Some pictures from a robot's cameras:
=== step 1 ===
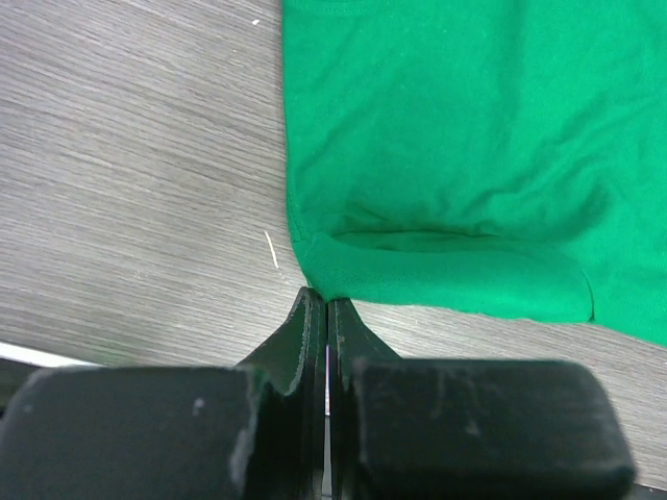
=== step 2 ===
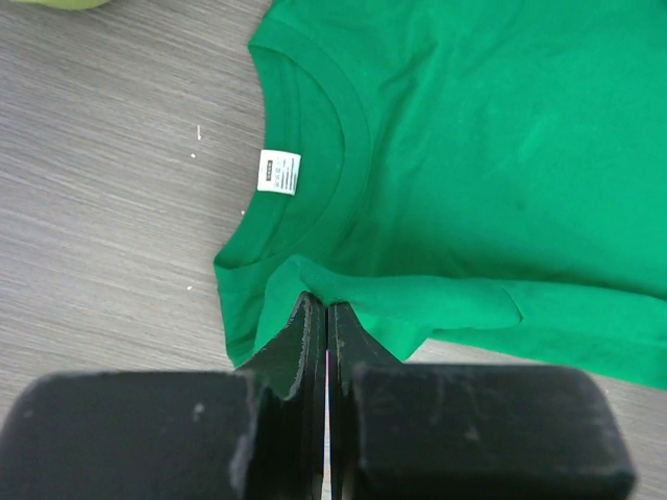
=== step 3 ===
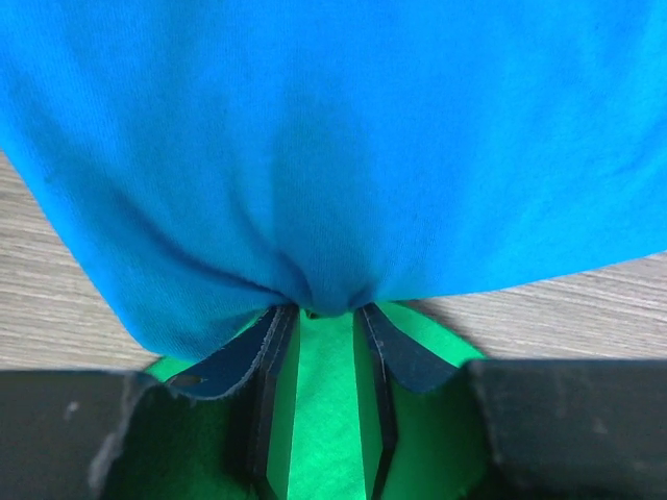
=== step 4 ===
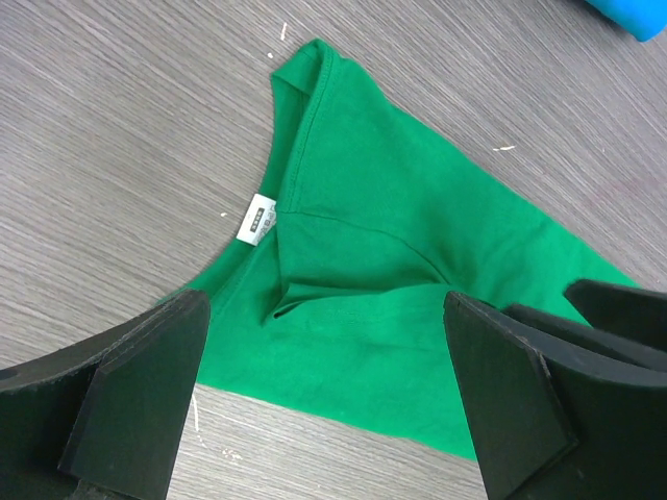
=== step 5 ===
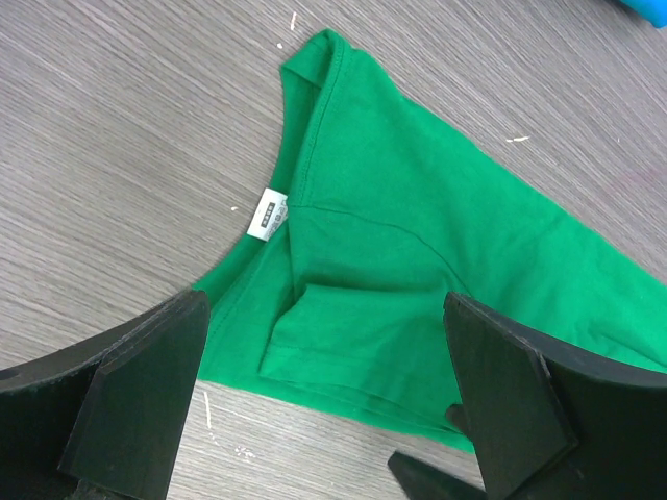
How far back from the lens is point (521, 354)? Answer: 91mm
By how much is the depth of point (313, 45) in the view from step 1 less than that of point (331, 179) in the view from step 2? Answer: 95mm
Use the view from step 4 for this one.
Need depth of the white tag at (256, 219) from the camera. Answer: 253mm
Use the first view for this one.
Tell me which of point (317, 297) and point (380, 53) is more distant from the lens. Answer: Point (380, 53)
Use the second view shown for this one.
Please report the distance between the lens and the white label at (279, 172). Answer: 303mm
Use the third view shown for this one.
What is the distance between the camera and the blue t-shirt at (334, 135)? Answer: 117mm
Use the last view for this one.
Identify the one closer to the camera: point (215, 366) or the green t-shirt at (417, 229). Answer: Point (215, 366)
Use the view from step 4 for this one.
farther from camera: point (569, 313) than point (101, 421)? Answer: Yes
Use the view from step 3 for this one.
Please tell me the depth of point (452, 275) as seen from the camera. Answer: 135mm
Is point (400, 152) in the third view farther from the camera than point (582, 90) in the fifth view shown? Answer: No
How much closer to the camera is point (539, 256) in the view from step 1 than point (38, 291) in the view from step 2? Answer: 41mm
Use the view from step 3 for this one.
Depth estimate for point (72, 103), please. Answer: 105mm
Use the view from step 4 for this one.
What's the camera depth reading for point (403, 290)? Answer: 279mm
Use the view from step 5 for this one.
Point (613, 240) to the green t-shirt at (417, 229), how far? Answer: 206mm
